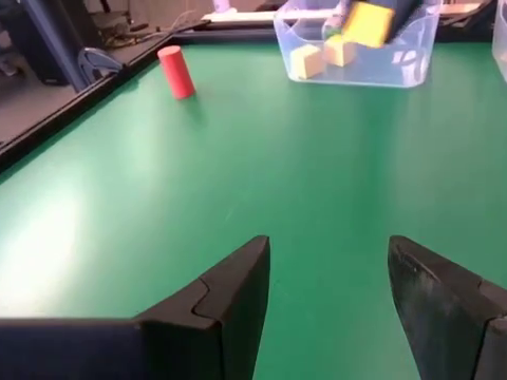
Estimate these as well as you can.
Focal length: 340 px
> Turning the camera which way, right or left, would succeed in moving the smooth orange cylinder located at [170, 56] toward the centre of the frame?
left
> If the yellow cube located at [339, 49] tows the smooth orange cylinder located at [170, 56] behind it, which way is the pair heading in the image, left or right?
right
